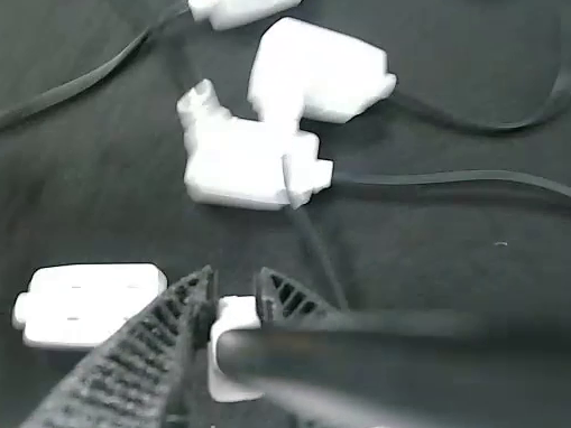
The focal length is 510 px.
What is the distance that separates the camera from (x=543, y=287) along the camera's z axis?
0.210 metres

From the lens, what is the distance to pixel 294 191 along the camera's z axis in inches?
8.08

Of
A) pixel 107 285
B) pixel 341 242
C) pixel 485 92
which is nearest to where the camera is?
pixel 107 285

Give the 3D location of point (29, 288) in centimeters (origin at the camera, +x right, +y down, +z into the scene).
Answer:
(-10.5, 3.1, 20.7)

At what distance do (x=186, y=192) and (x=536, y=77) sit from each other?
17.0 cm

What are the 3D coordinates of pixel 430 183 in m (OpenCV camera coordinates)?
(0.063, -0.013, 0.224)

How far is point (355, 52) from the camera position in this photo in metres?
0.212

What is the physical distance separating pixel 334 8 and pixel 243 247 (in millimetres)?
129

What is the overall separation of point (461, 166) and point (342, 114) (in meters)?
0.057

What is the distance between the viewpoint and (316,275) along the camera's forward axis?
211mm

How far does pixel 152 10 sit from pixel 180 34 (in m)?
0.021

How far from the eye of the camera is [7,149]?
0.228 meters

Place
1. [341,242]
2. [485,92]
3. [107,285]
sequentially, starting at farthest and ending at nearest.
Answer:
[485,92], [341,242], [107,285]

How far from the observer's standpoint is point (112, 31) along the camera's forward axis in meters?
0.248

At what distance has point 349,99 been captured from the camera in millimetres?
220

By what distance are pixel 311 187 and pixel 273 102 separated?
0.039 m

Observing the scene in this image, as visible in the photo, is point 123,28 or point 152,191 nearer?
point 152,191

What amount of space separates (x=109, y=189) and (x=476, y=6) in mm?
197

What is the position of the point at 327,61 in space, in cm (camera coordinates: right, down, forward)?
(1.7, -6.3, 21.0)

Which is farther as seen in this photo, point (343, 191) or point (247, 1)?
point (247, 1)

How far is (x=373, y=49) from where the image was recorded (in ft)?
0.717

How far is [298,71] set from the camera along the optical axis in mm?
210
